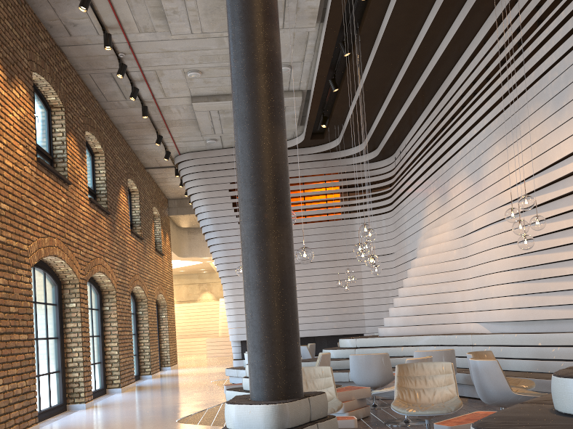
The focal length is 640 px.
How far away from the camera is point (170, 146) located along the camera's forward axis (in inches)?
675

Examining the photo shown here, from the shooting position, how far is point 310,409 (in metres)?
4.31

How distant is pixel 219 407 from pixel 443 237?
16.3 ft

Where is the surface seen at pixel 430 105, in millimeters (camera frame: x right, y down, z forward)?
(2791, -2094, 12936)

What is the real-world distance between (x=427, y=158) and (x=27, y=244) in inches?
305

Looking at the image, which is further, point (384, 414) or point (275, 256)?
point (384, 414)

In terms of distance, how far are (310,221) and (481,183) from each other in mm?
7707

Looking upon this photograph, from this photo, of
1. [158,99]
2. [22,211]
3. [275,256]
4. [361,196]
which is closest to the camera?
[275,256]

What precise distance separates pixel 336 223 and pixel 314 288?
71.8 inches

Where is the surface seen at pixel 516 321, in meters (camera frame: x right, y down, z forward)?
(3.49, 1.62, 9.70)

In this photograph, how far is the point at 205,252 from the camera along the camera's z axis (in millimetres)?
30159

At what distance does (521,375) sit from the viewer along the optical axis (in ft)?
27.3

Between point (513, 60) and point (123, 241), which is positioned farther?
point (123, 241)

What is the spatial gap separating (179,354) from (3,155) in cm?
2795

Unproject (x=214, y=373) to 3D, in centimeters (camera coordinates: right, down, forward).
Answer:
(-206, 453, 1785)

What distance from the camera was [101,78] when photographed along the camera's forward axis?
41.1 feet

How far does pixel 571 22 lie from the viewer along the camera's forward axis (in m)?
7.12

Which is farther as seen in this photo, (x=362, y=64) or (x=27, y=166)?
(x=362, y=64)

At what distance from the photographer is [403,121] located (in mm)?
14078

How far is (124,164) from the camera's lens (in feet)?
52.5

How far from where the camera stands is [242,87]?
460 centimetres

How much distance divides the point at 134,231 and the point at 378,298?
22.5 ft

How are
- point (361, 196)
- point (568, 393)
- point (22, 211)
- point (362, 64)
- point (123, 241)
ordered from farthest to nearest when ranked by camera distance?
1. point (361, 196)
2. point (123, 241)
3. point (362, 64)
4. point (22, 211)
5. point (568, 393)
